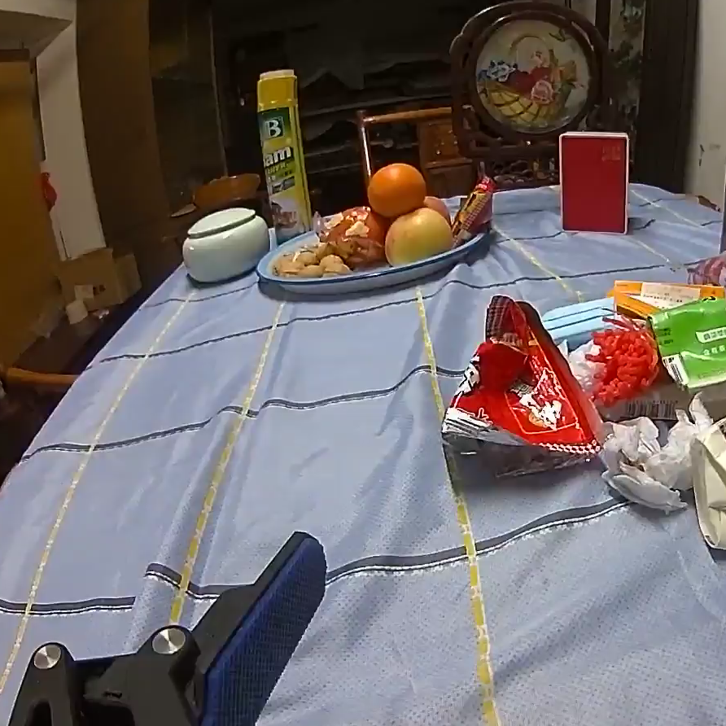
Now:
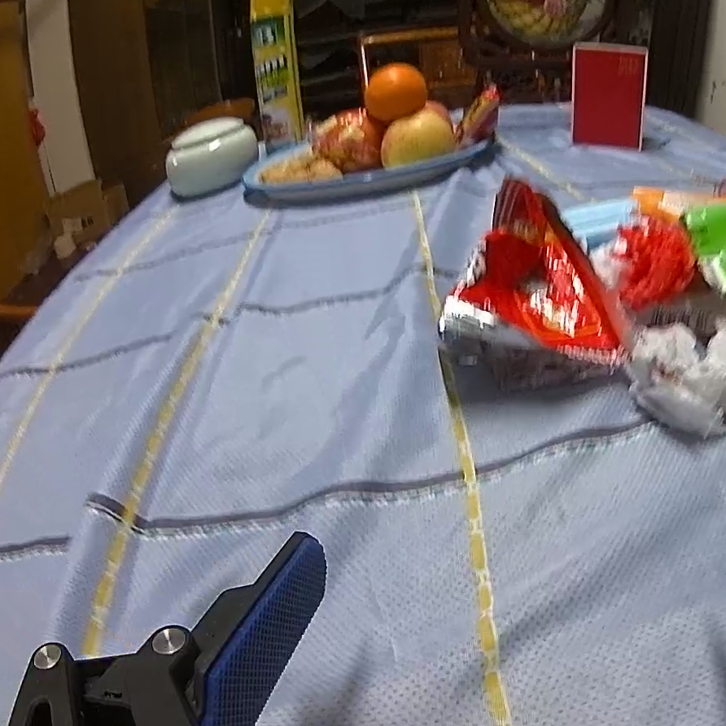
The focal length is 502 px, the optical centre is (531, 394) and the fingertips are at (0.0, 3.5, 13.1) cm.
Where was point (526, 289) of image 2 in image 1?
[515, 392]
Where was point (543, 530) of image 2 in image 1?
[530, 593]
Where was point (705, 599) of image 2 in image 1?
[658, 644]
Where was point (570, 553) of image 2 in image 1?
[550, 611]
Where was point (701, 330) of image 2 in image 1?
[669, 418]
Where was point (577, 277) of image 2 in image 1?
[557, 380]
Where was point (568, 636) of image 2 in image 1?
[547, 673]
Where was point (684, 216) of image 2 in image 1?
[651, 316]
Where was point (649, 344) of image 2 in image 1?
[617, 438]
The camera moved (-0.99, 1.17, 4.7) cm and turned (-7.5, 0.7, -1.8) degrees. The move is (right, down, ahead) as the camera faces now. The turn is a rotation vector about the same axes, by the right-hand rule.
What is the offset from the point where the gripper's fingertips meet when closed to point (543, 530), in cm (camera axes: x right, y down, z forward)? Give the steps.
Same point in image 1: (530, 593)
Lens distortion: small
Without the rotation = (530, 593) rotated by (7.5, -0.7, 1.8) degrees = (519, 520)
Parallax in x = 519 - 543 = -24 px
Pixels from centre = 519 - 531 = -12 px
Depth = (focal length × move right - pixels from centre × move ahead) / parallax = (502 × (-0.99) - (-12) × 4.7) / (-24) = (-496.98 - (-56.4)) / (-24) = -440.58 / (-24) = 18.4 cm
Right of the camera = (x - centre x) × depth / focal length = (543 - 531) × 18.4 / 502 = 0.4 cm
Down from the camera = (y - centre y) × depth / focal length = (530 - 394) × 18.4 / 502 = 5.0 cm
From the fingertips = (right, down, depth) - fingertips = (0.4, 5.0, 18.4) - (0.0, 3.5, 13.1) = (0.4, 1.5, 5.3) cm
If I closed now, would that point be between the fingertips? no
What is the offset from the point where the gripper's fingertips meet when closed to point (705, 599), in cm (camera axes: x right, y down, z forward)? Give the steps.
Same point in image 1: (658, 644)
Lens distortion: large, but it mostly cancels out here
Without the rotation = (658, 644) rotated by (7.5, -0.7, 1.8) degrees = (638, 569)
Parallax in x = 638 - 705 = -67 px
Pixels from centre = 638 - 531 = 107 px
Depth = (focal length × move right - pixels from centre × move ahead) / parallax = (502 × (-0.99) - 107 × 4.7) / (-67) = (-496.98 - 502.9) / (-67) = -999.88 / (-67) = 14.9 cm
Right of the camera ≈ 5.8 cm
Down from the camera ≈ 6.8 cm
From the fingertips = (right, down, depth) - fingertips = (5.8, 6.8, 14.9) - (0.0, 3.5, 13.1) = (5.8, 3.3, 1.8) cm
If I closed now, would that point be between the fingertips? no
